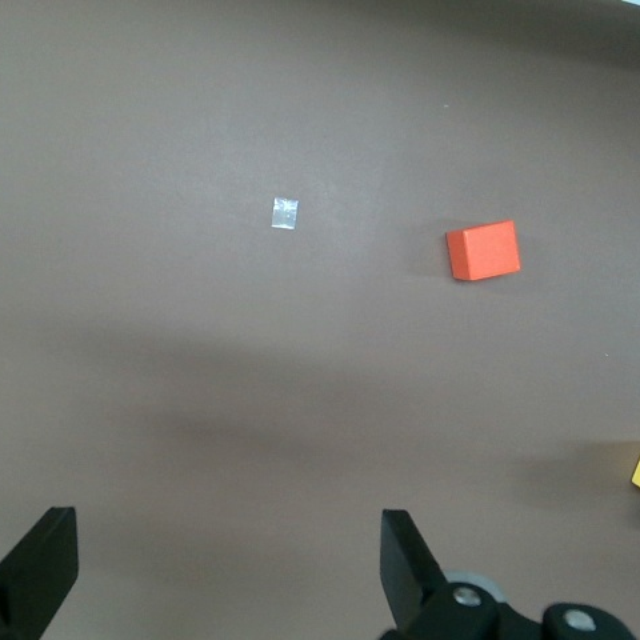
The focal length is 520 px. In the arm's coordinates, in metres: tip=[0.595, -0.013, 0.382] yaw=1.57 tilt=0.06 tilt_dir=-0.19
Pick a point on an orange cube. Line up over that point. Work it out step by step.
Orange cube: pixel (486, 252)
Spot straight below the gripper: (257, 328)
Error right in the image: about 0.220 m
Error up in the image: about 0.078 m
Image right, in the arm's axes = (cos(yaw), sin(yaw)) = (cos(1.57), sin(1.57)) = (0.001, 1.000)
Image up, in the arm's axes = (-sin(yaw), cos(yaw)) = (-1.000, 0.001)
Move = error right * image right + error up * image up = 0.220 * (0.001, 1.000) + 0.078 * (-1.000, 0.001) = (-0.078, 0.220) m
Target = tip + move = (0.595, -0.013) + (-0.078, 0.220) = (0.517, 0.207) m
Length of the move = sqrt((-0.078)^2 + 0.220^2) = 0.233 m
Lined up before moving (within 0.02 m)? 0.233 >= 0.02, so no
